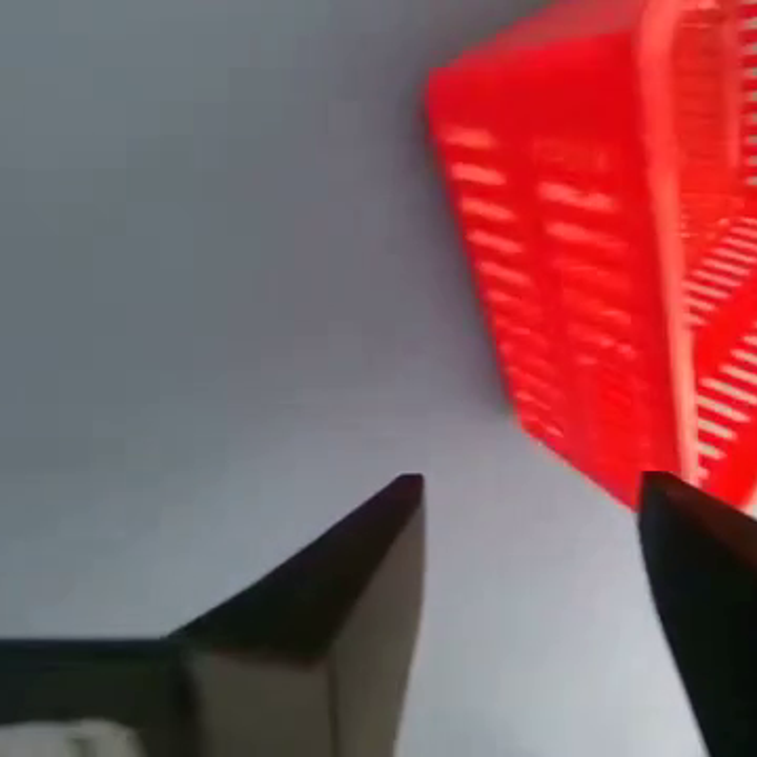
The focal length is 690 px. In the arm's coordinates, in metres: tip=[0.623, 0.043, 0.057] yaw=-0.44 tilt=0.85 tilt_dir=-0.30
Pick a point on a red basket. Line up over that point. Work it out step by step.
Red basket: at (745, 112)
Where the gripper would land: (339, 426)
Gap right in the image ≈ 0.161 m
Gap up in the image ≈ 0.074 m
Image right, in the arm's axes = (cos(yaw), sin(yaw)) = (cos(-0.44), sin(-0.44)) = (0.905, -0.426)
Image up, in the arm's axes = (-sin(yaw), cos(yaw)) = (0.426, 0.905)
Move = gap right × image right + gap up × image up = 0.161 × (0.905, -0.426) + 0.074 × (0.426, 0.905) = (0.177, -0.002) m
New position = tip + move = (0.623, 0.043) + (0.177, -0.002) = (0.800, 0.041) m
Distance to move = √(0.177² + (-0.002)²) = 0.177 m
Lined up before moving (within 0.02 m)? 0.177 ≥ 0.02, so no
